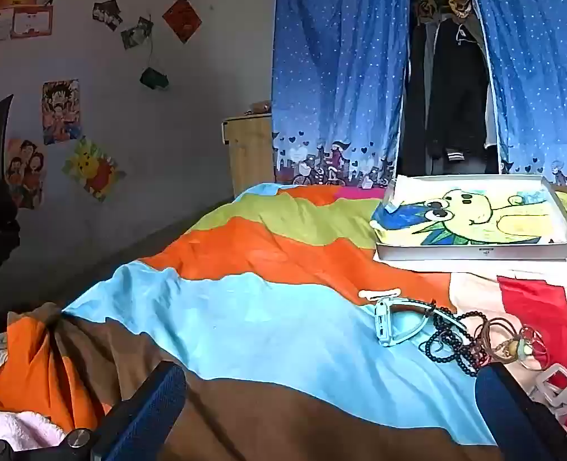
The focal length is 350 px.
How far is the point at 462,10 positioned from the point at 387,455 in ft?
5.207

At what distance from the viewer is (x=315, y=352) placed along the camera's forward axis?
0.328 metres

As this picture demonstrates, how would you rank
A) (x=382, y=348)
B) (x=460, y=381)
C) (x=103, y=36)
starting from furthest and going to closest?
(x=103, y=36), (x=382, y=348), (x=460, y=381)

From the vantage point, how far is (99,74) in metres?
1.776

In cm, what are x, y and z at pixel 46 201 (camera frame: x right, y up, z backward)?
(-134.7, 19.6, -160.4)

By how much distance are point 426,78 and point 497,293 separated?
3.606 ft

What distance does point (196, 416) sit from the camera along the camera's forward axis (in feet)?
0.840

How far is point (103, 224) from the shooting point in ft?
6.446

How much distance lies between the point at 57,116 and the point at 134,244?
3.300 feet

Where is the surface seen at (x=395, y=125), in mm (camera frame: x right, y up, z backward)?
(448, 439, -1316)

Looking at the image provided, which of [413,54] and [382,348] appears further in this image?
[413,54]

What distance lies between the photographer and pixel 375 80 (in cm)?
129.0

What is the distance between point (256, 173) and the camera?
1.898 metres

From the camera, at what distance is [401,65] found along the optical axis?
1217 mm

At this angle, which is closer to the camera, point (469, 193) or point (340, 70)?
point (469, 193)

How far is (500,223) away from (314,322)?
414 mm

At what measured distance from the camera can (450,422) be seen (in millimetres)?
248

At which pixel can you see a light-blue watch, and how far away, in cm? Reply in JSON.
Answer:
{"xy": [395, 322], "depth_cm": 40.1}

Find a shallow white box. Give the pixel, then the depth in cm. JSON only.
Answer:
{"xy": [476, 251], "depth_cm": 47.5}
